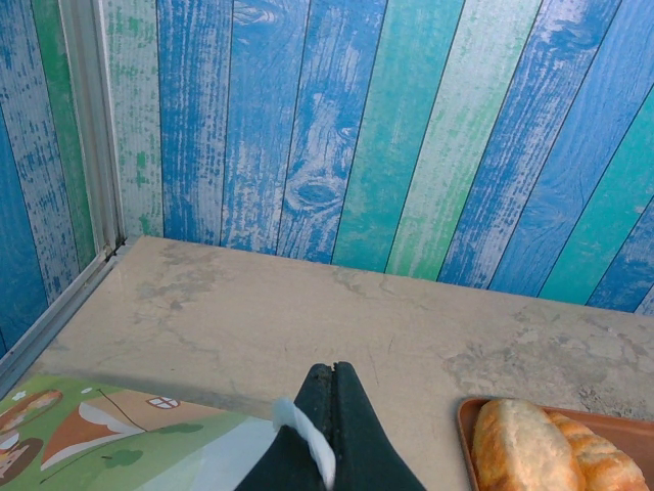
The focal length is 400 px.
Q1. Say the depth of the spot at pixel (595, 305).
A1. Maybe 28.5 inches.

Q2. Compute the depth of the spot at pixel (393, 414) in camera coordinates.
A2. It's 17.3 inches away.

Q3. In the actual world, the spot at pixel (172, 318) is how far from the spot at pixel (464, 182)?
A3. I get 18.2 inches.

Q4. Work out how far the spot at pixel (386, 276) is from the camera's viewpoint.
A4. About 26.2 inches.

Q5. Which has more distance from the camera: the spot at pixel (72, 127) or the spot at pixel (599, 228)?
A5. The spot at pixel (599, 228), I'd say.

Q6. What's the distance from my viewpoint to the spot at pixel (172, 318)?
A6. 19.8 inches or so.

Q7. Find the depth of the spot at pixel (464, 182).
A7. It's roughly 24.2 inches from the lens.

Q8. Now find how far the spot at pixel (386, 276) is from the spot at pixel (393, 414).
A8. Best guess: 10.4 inches.

